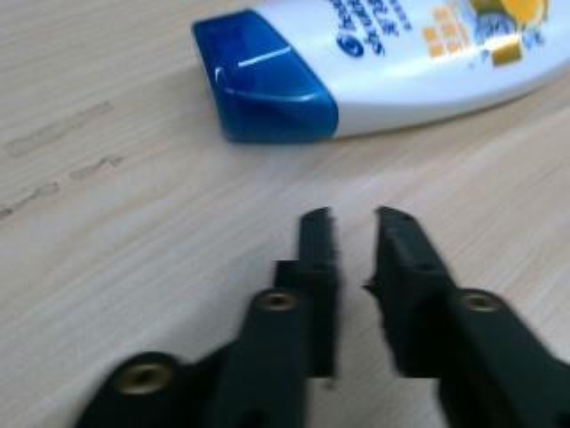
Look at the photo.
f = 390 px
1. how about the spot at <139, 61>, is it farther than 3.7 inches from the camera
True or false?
True
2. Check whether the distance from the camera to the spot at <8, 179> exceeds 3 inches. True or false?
True
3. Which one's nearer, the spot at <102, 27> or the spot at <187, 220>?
spot at <187, 220>
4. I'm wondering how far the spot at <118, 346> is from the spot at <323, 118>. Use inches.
3.8
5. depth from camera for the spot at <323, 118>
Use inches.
5.3
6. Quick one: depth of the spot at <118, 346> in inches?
4.6
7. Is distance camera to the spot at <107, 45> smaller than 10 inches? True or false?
True
